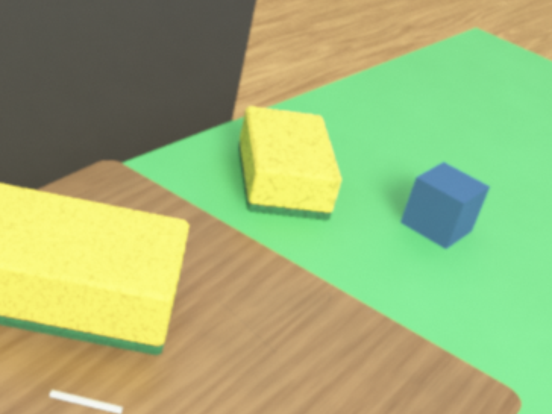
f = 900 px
Query: How far into the scene is the sponge @ (x=69, y=269), counting from the camera in centimetres? Format: JSON
Result: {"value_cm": 44.0}
Query: What is the distance between the camera and the block @ (x=445, y=205) in centimetres? Format: JSON
Result: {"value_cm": 59.6}
Query: I want to know how far the spot at (x=59, y=249) is from the camera. Report lengths in centimetres. Format: JSON
Result: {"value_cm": 45.2}
